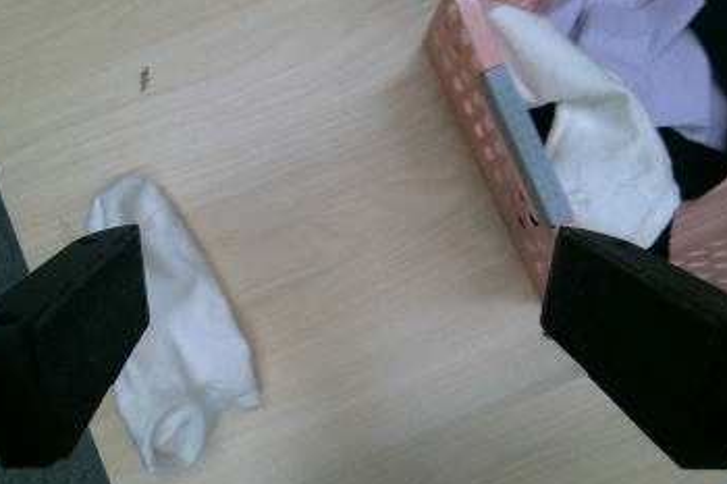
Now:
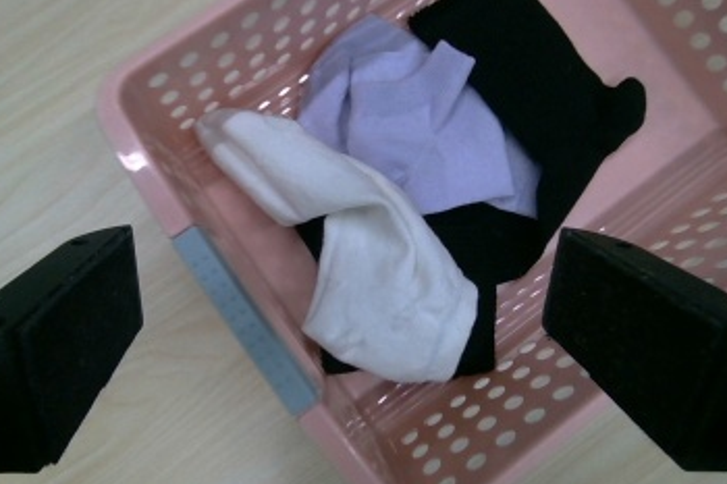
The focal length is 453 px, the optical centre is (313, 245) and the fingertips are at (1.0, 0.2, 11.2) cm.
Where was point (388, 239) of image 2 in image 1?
[616, 127]
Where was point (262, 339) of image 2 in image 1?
[542, 160]
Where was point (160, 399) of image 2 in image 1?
[370, 237]
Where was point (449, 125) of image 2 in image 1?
[663, 58]
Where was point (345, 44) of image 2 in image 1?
out of view
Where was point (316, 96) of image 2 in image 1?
[557, 9]
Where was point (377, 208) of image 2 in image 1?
[614, 99]
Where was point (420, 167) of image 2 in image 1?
[635, 85]
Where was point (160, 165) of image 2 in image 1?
[480, 4]
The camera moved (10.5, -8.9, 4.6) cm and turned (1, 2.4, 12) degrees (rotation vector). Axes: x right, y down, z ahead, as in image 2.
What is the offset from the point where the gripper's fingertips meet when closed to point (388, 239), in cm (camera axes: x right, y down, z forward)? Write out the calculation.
In image 1: (616, 127)
Lens distortion: small
Without the rotation = (616, 127) rotated by (-1, -2.4, -12) degrees = (559, 82)
Shift in x = 559 - 388 = 171 px
Pixels from centre = 559 - 313 = 246 px
Depth = (focal length * move right - pixels from centre * move ahead) / shift = (453 * 10.5 - 246 * 4.6) / 171 = (4756.5 - 1131.6) / 171 = 3624.9 / 171 = 21.2 cm
Right of the camera = (x - centre x) * depth / focal length = (388 - 313) * 21.2 / 453 = 3.5 cm
Down from the camera = (y - centre y) * depth / focal length = (239 - 245) * 21.2 / 453 = -0.3 cm
Offset = (right, down, depth) - fingertips = (3.5, -0.3, 21.2) - (1.0, 0.2, 11.2) = (2.5, -0.5, 10.0) cm
Between the fingers? no
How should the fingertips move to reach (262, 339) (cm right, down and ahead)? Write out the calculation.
In image 1: (542, 160)
Lens distortion: small
Without the rotation = (542, 160) rotated by (-1, -2.4, -12) degrees = (497, 127)
Shift in x = 497 - 262 = 235 px
Pixels from centre = 497 - 313 = 184 px
Depth = (focal length * move right - pixels from centre * move ahead) / shift = (453 * 10.5 - 184 * 4.6) / 235 = (4756.5 - 846.4) / 235 = 3910.1 / 235 = 16.6 cm
Right of the camera = (x - centre x) * depth / focal length = (262 - 313) * 16.6 / 453 = -1.9 cm
Down from the camera = (y - centre y) * depth / focal length = (339 - 245) * 16.6 / 453 = 3.4 cm
Offset = (right, down, depth) - fingertips = (-1.9, 3.4, 16.6) - (1.0, 0.2, 11.2) = (-2.9, 3.2, 5.4) cm
Between the fingers? no
